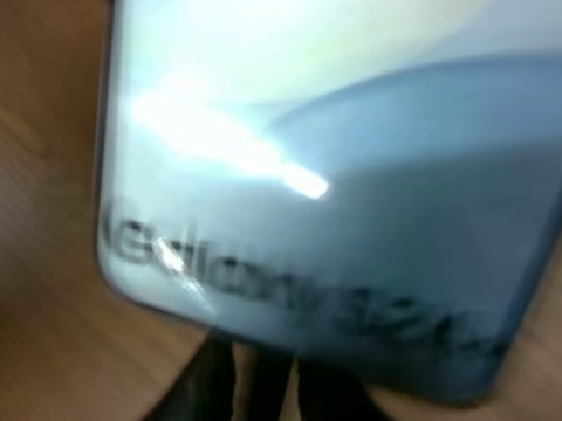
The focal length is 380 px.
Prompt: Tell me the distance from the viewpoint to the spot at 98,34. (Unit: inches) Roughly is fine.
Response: 14

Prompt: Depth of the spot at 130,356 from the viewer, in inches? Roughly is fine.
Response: 10

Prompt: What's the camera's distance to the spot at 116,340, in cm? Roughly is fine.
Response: 27

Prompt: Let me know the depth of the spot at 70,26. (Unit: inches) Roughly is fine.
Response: 14

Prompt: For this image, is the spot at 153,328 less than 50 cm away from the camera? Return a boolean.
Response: True

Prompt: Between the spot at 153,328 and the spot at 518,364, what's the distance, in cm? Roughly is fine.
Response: 22

